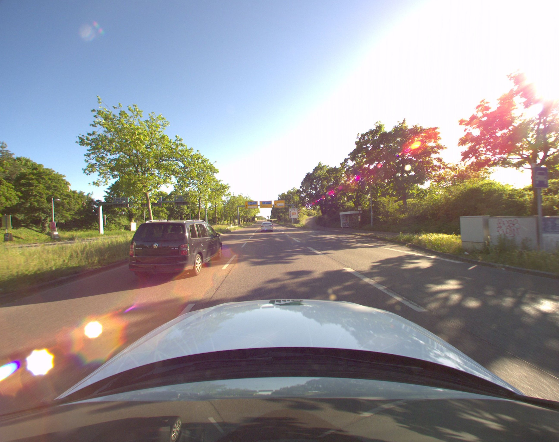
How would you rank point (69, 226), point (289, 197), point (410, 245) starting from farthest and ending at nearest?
point (289, 197) → point (69, 226) → point (410, 245)

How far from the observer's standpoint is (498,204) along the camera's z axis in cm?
1329

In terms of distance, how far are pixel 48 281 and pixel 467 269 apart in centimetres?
1087

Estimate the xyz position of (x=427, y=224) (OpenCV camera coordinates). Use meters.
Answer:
(11.55, 0.41, 16.70)

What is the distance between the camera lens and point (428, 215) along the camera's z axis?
58.0ft

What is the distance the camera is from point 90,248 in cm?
805

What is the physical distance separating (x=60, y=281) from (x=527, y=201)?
19845 mm

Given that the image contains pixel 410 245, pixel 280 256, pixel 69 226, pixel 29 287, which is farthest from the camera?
pixel 69 226

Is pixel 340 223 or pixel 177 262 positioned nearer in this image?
pixel 177 262

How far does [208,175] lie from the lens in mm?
31300

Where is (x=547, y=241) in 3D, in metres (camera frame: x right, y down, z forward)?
(7.81, 0.62, 6.19)

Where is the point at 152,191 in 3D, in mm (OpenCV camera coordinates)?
(-12442, -2619, 19830)

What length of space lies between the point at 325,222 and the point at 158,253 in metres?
38.0

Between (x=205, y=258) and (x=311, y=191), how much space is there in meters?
33.3

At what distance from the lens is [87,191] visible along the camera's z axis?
48.4 meters

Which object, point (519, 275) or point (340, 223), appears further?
point (340, 223)

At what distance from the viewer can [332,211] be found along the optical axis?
40.3m

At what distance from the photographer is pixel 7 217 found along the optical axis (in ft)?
82.4

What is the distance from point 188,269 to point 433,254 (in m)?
8.84

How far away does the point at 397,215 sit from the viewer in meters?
20.9

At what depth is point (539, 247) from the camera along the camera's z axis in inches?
240

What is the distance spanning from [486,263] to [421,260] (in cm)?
167

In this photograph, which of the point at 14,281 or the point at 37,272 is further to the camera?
the point at 37,272
